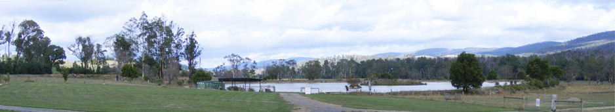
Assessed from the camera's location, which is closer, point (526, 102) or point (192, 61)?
point (526, 102)

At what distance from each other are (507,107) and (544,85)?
1532 inches

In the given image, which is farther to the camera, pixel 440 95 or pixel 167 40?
pixel 167 40

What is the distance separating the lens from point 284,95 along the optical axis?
119ft

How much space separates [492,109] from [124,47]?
6176 cm

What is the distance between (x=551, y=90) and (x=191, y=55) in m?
54.5

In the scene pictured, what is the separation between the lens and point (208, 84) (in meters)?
50.7

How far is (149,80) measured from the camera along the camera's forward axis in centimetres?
6369

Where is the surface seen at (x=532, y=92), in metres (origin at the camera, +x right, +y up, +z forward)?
(25.30, -4.14, 50.44)

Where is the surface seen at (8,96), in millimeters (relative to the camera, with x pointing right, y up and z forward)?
(-16115, -2193, 24156)

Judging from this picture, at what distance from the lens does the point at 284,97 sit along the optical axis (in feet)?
112

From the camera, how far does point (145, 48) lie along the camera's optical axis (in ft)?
240

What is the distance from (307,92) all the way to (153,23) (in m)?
39.1

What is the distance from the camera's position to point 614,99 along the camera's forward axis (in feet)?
111

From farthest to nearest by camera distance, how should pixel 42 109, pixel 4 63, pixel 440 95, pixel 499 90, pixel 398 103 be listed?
pixel 4 63 → pixel 499 90 → pixel 440 95 → pixel 398 103 → pixel 42 109

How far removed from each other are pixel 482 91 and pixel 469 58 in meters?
3.97

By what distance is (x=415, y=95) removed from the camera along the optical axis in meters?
43.2

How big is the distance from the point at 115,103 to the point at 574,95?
39159 millimetres

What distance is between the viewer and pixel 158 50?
2886 inches

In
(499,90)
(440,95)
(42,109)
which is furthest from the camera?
(499,90)

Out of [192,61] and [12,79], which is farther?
[192,61]

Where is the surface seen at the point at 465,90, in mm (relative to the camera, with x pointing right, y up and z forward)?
(17640, -3798, 49875)

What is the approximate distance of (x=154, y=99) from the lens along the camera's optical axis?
25828 mm
